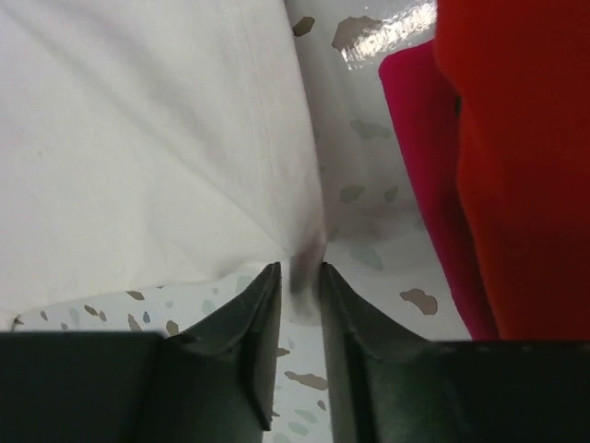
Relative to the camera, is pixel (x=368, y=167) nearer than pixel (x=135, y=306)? yes
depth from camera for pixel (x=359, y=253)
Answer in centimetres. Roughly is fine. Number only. 18
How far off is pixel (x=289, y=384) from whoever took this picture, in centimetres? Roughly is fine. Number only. 24
